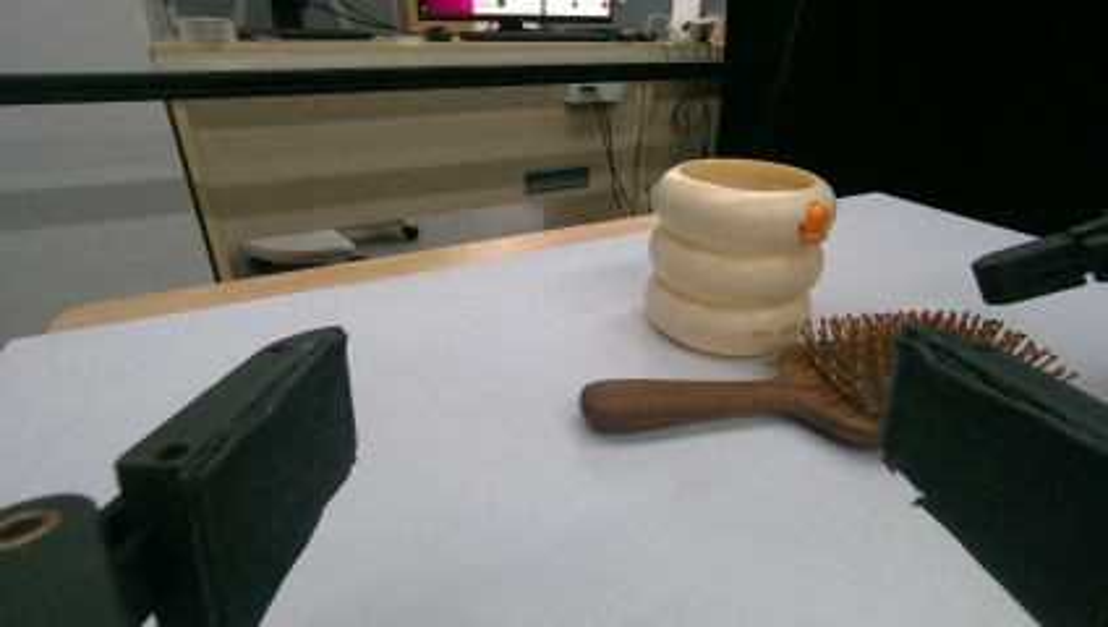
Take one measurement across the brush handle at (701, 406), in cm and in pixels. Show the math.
Real size ~ 10.3 cm
Edges: (581, 406), (793, 406)
Size in pixels = 793 - 581 = 212 px
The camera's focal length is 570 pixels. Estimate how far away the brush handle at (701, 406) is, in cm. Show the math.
Depth = focal length * real size / size in pixels = 570 * 10.3 / 212 = 27.7 cm
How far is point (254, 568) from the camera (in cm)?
6.5
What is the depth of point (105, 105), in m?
1.060
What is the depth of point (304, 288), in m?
0.457
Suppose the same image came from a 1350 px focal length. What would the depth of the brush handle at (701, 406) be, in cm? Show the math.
Depth = focal length * real size / size in pixels = 1350 * 10.3 / 212 = 65.6 cm
